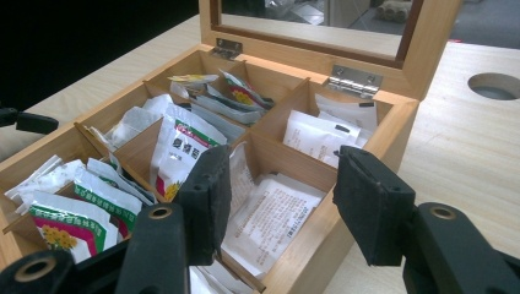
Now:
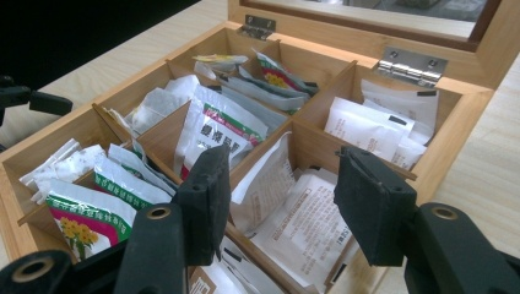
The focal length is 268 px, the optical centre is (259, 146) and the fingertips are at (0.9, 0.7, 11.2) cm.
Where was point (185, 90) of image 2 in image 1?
[160, 107]
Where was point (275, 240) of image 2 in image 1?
[236, 238]
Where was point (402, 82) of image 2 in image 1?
[348, 95]
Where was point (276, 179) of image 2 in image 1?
[236, 184]
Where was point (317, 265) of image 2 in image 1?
[269, 256]
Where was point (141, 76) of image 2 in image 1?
[121, 96]
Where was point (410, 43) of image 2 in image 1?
[352, 62]
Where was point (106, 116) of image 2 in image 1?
[86, 134]
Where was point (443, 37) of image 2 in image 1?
[377, 56]
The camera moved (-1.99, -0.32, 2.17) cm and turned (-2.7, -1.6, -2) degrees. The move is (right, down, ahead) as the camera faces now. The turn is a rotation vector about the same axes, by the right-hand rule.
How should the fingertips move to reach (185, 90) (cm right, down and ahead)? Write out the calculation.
Match in image 1: (160, 107)
Lens distortion: small
Without the rotation = (160, 107) rotated by (2.7, 1.6, 2) degrees = (169, 91)
Disparity in x = 169 - 185 = -16 px
Pixels from centre = 169 - 259 = -90 px
Depth = (focal length · move right - pixels from centre · move ahead) / disparity = (268 · (-1.99) - (-90) · 2.17) / (-16) = (-533.32 - (-195.3)) / (-16) = -338.02 / (-16) = 21.1 cm
Right of the camera = (x - centre x) · depth / focal length = (185 - 259) · 21.1 / 268 = -5.8 cm
Down from the camera = (y - centre y) · depth / focal length = (90 - 146) · 21.1 / 268 = -4.4 cm
Offset = (right, down, depth) - fingertips = (-5.8, -4.4, 21.1) - (0.9, 0.7, 11.2) = (-6.7, -5.1, 9.9) cm
If I closed now, would that point be between the fingertips? no
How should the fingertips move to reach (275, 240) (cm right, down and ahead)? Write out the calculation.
Match in image 1: (236, 238)
Lens distortion: small
Without the rotation = (236, 238) rotated by (2.7, 1.6, 2) degrees = (241, 223)
Disparity in x = 241 - 275 = -34 px
Pixels from centre = 241 - 259 = -18 px
Depth = (focal length · move right - pixels from centre · move ahead) / disparity = (268 · (-1.99) - (-18) · 2.17) / (-34) = (-533.32 - (-39.06)) / (-34) = -494.26 / (-34) = 14.5 cm
Right of the camera = (x - centre x) · depth / focal length = (275 - 259) · 14.5 / 268 = 0.9 cm
Down from the camera = (y - centre y) · depth / focal length = (240 - 146) · 14.5 / 268 = 5.1 cm
Offset = (right, down, depth) - fingertips = (0.9, 5.1, 14.5) - (0.9, 0.7, 11.2) = (0.0, 4.4, 3.3) cm
If I closed now, would that point be between the fingertips? no
